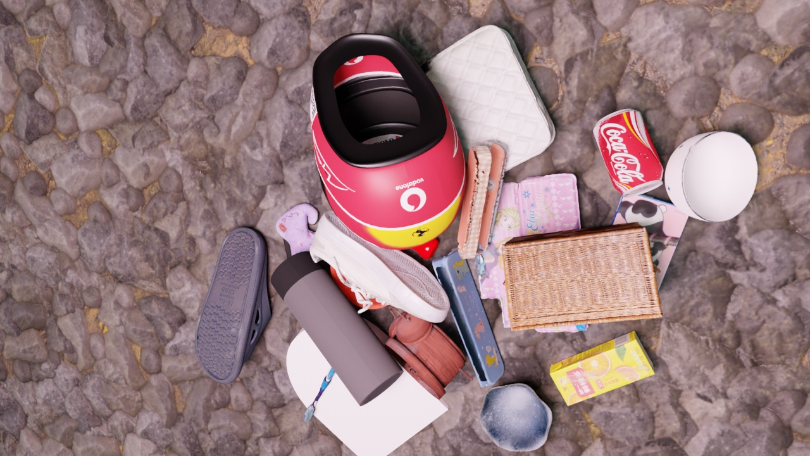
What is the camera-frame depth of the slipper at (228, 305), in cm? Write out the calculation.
Edges: (261, 234), (215, 380)
Real size across the view ≈ 26.9 cm
Apparent size = sqrt((261 - 215)^2 + (380 - 234)^2) = 153 px
Focal length ≈ 580 px
Depth = focal length * real size / apparent size = 580 * 26.9 / 153 = 102.0 cm
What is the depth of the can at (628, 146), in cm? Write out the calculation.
Edges: (612, 112), (644, 192)
Real size across the view ≈ 11.4 cm
Apparent size = sqrt((644 - 612)^2 + (192 - 112)^2) = 86 px
Depth = focal length * real size / apparent size = 580 * 11.4 / 86 = 76.9 cm
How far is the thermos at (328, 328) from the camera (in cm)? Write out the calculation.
Edges: (284, 260), (383, 392)
Real size across the view ≈ 25.3 cm
Apparent size = sqrt((383 - 284)^2 + (392 - 260)^2) = 165 px
Depth = focal length * real size / apparent size = 580 * 25.3 / 165 = 88.9 cm
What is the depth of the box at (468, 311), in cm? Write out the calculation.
Edges: (446, 255), (497, 381)
Real size across the view ≈ 20.7 cm
Apparent size = sqrt((497 - 446)^2 + (381 - 255)^2) = 136 px
Depth = focal length * real size / apparent size = 580 * 20.7 / 136 = 88.3 cm
